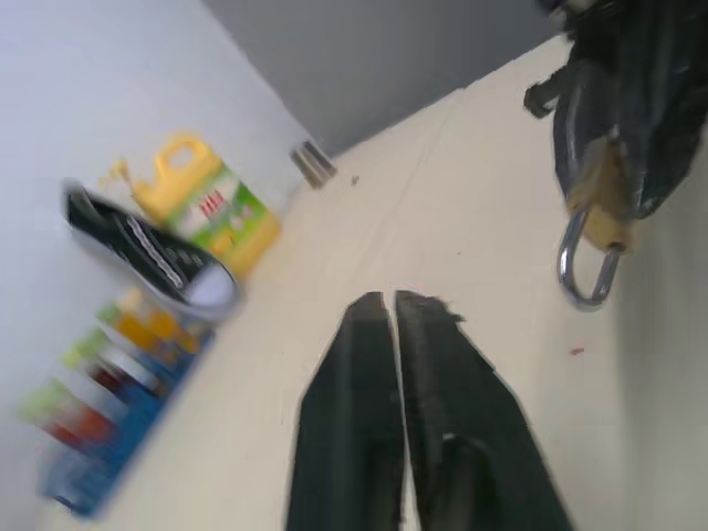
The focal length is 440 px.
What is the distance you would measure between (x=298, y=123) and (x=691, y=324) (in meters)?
0.767

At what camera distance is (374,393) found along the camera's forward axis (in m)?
0.067

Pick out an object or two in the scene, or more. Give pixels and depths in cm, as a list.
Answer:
- padlock [605, 210]: 10.6 cm

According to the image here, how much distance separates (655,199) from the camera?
0.334 ft

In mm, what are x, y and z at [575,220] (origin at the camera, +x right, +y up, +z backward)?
(57, 12, -112)

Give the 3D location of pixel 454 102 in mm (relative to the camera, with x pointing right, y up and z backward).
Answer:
(135, 223, -585)

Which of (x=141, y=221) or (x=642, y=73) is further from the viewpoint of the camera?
(x=141, y=221)

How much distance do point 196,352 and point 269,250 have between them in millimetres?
176

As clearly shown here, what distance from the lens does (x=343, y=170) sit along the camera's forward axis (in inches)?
27.62

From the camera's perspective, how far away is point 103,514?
0.407m

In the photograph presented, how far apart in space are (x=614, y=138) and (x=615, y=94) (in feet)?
0.050

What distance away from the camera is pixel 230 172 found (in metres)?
0.640

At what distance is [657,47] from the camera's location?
10.9 cm

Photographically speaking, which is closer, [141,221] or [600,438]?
[600,438]

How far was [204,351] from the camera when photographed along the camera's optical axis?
55.3 centimetres

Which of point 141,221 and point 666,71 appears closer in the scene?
point 666,71

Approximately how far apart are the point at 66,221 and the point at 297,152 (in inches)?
13.72

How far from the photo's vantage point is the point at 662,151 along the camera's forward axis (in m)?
0.101
